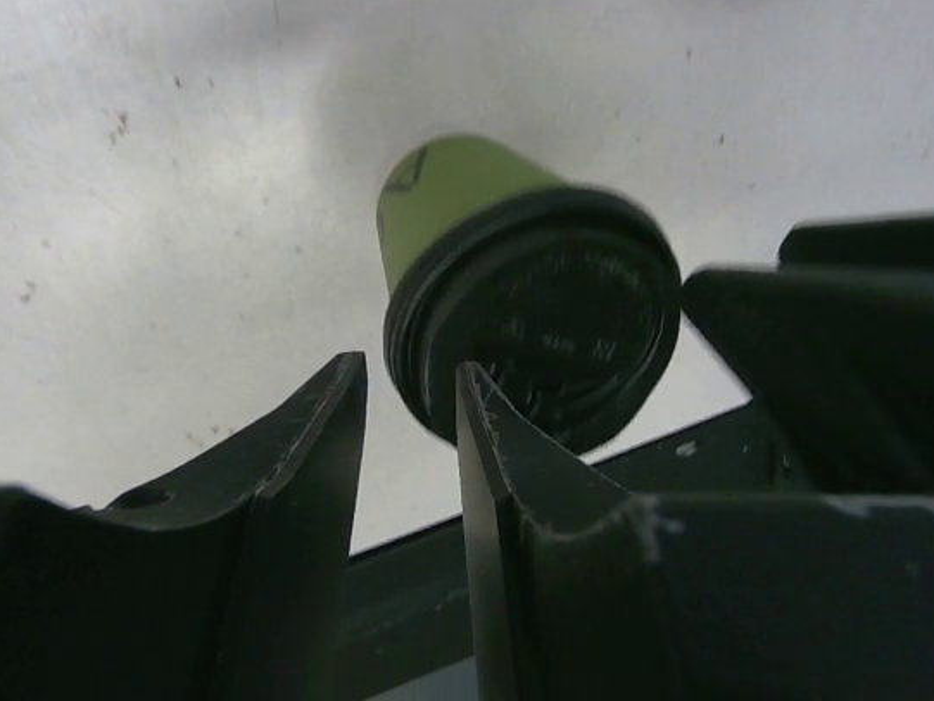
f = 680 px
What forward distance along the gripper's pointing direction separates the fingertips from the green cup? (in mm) 34
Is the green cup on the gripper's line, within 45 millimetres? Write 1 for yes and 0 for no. 1
